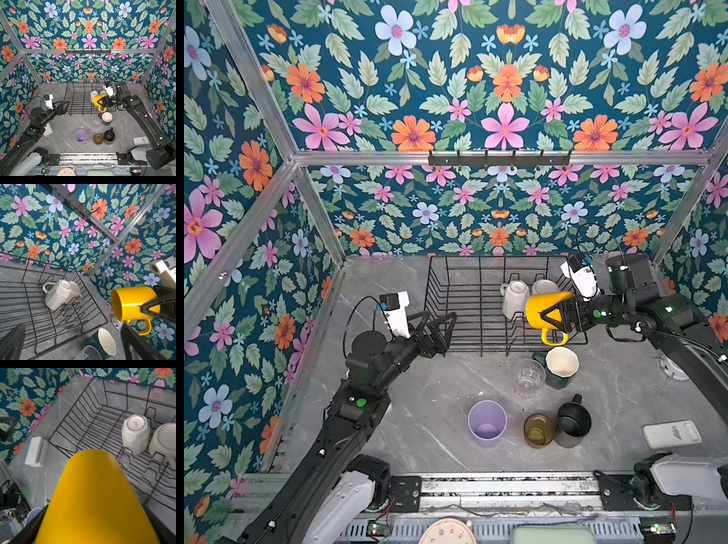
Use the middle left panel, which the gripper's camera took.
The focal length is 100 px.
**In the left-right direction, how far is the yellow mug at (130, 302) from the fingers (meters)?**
right 0.14

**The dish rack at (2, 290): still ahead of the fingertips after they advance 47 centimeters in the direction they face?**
No

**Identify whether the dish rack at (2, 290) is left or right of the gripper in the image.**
left

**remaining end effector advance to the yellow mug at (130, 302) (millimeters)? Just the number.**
119

